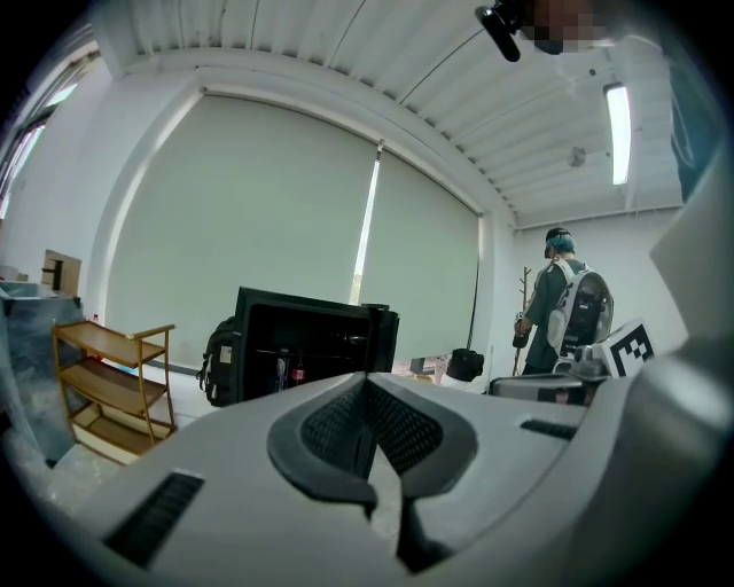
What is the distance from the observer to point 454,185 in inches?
71.88

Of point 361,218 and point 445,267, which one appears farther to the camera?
point 445,267

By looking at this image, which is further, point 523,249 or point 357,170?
point 523,249

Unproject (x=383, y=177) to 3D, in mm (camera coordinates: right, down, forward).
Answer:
(161, -1042, 1412)

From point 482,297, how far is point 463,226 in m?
0.981

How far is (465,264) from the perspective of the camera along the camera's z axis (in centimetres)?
200.0

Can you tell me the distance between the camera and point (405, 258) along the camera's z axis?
4.929 feet

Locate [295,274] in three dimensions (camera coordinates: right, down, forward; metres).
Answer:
(-0.458, -0.105, 1.070)

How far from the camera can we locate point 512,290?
2.301m

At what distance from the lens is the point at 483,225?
86.57 inches

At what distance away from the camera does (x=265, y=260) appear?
97.8cm

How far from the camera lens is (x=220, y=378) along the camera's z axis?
2.163ft

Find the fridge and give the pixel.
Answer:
(310, 341)

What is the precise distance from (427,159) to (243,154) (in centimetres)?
174.1

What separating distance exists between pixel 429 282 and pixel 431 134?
63.00 inches

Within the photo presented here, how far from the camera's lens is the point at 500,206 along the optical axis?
2.162 metres

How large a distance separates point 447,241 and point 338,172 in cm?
135.7

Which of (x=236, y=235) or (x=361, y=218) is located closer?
(x=236, y=235)
